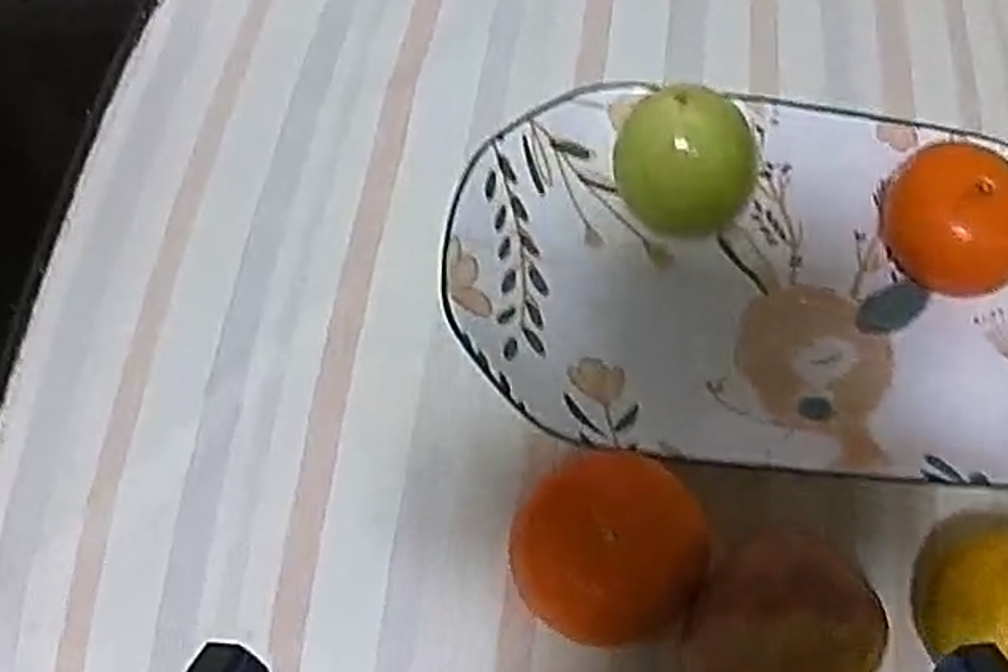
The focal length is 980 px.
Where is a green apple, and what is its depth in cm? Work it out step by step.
Location: (686, 160)
Opposite edges: (686, 85), (686, 238)
Span in pixels = 238 − 85 = 153 px
True span ≈ 5.6 cm
Distance = focal length × true span / span in pixels = 980 × 5.6 / 153 = 35.9 cm
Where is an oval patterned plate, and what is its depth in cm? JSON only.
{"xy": [989, 404], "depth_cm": 36.2}
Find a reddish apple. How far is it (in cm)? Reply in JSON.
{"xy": [782, 628], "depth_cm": 27.6}
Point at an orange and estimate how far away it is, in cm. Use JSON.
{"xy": [960, 216], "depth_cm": 34.3}
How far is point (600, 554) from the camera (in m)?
0.30
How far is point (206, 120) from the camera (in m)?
0.41
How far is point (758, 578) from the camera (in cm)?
28.5
